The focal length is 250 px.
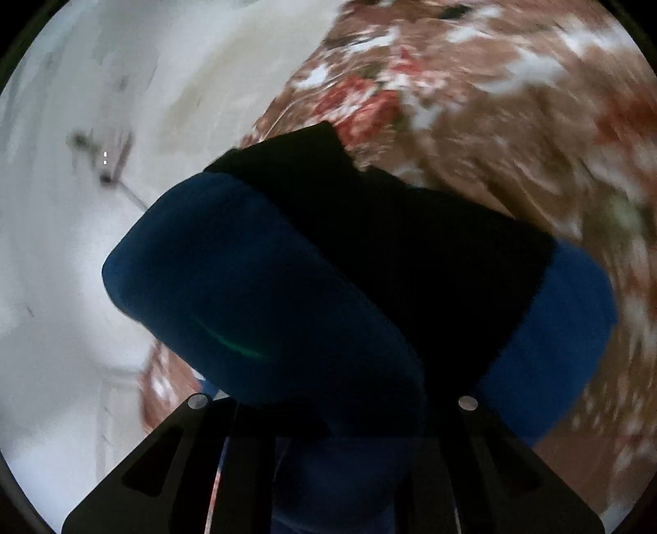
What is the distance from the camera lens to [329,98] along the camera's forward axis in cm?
46.9

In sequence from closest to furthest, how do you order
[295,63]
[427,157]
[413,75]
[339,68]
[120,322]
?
[427,157] → [413,75] → [339,68] → [295,63] → [120,322]

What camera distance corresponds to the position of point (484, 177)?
0.16 metres

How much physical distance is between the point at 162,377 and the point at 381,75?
1028 millimetres

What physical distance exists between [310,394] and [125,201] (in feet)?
2.75

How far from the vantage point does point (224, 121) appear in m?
0.60

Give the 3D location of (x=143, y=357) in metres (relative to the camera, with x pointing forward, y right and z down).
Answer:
(0.830, -0.812, 0.389)

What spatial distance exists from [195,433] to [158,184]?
78.2 cm

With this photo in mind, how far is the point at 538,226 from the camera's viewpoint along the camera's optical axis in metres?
0.12

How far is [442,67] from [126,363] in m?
1.43

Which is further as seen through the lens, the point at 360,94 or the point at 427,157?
the point at 360,94

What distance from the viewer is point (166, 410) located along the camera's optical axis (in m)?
0.56

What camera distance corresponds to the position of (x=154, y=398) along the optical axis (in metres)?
0.65

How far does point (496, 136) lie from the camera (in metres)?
0.17

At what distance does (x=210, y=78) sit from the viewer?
0.51m

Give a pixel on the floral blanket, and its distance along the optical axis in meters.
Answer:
(513, 123), 0.154 meters

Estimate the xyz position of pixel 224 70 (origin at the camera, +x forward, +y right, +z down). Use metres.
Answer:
(0.510, -0.300, -0.564)

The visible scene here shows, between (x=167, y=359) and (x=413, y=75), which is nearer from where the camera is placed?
(x=413, y=75)
